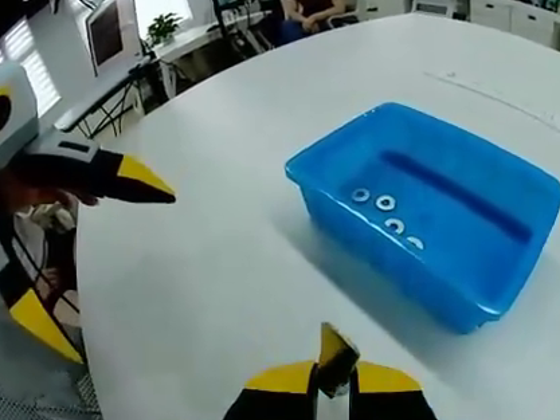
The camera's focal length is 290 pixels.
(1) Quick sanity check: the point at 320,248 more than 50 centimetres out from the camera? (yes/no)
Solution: No.
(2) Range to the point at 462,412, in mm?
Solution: About 104 millimetres.
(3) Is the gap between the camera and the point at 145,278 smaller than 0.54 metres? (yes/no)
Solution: Yes.
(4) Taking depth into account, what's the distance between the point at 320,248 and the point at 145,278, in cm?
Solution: Somewhere around 16.7 centimetres.
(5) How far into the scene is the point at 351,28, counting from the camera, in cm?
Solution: Looks like 66.7 centimetres.
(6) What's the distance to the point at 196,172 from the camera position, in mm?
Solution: About 335 millimetres.
